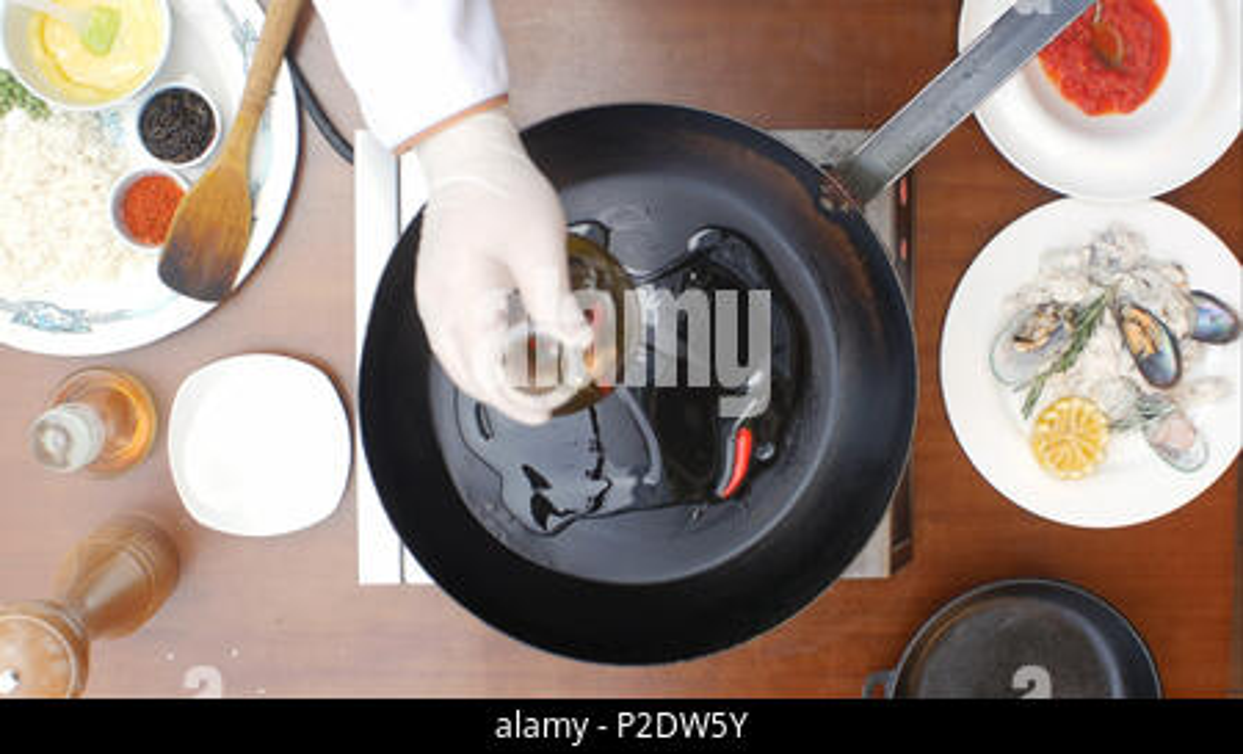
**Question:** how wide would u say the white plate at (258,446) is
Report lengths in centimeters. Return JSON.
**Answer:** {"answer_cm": 11.6}

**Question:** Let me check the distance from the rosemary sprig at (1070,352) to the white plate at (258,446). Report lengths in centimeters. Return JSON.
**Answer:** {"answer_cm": 50.8}

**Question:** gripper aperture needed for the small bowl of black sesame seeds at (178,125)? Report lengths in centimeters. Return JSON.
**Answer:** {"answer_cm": 5.0}

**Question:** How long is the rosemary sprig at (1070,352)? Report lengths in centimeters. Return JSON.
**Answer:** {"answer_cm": 9.4}

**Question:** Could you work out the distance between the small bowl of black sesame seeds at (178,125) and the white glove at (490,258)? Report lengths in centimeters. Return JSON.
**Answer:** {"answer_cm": 22.0}

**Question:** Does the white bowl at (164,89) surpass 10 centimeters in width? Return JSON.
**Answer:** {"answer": false}

